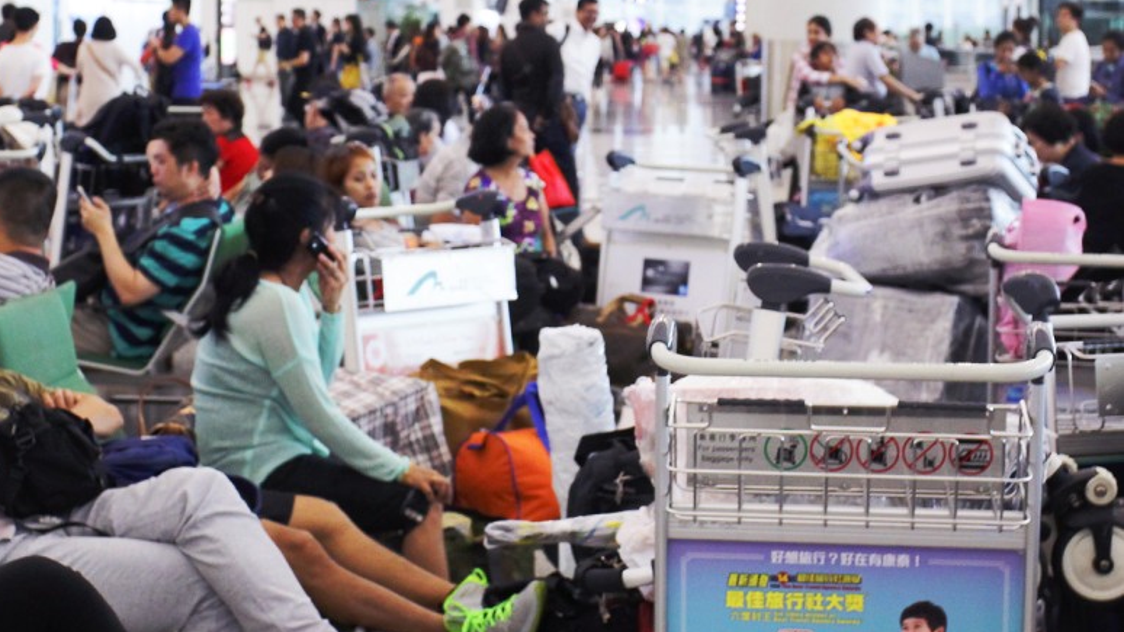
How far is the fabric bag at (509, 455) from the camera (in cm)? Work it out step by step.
Edge pixels: (531, 381), (531, 521)
Real size ≈ 33.1 cm
Apparent size = 521 − 381 = 140 px
Focal length ≈ 1980 px
Distance from the camera = focal length × real size / apparent size = 1980 × 33.1 / 140 = 468.1 cm
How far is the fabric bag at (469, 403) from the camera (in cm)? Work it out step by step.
Edge pixels: (416, 374), (536, 374)
Real size ≈ 31.7 cm
Apparent size = 536 − 416 = 120 px
Distance from the camera = focal length × real size / apparent size = 1980 × 31.7 / 120 = 523.0 cm
